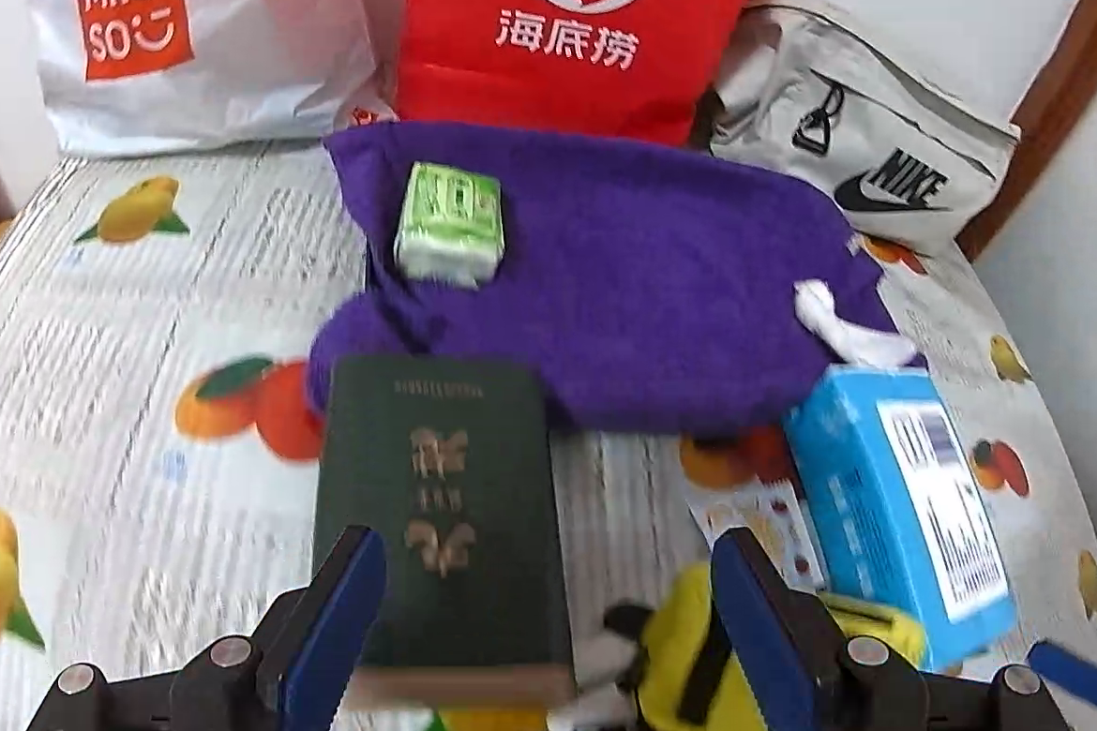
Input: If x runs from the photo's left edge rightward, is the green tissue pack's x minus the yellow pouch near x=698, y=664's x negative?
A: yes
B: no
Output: A: yes
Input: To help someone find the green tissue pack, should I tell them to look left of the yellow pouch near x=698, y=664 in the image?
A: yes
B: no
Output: A: yes
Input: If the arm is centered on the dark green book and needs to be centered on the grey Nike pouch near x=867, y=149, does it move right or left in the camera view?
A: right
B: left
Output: A: right
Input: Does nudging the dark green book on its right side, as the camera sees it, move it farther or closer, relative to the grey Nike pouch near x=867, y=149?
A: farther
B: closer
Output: A: farther
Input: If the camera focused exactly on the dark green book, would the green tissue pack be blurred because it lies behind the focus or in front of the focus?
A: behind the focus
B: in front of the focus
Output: A: behind the focus
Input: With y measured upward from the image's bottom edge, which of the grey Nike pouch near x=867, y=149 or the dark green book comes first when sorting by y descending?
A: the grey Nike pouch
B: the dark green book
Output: A: the grey Nike pouch
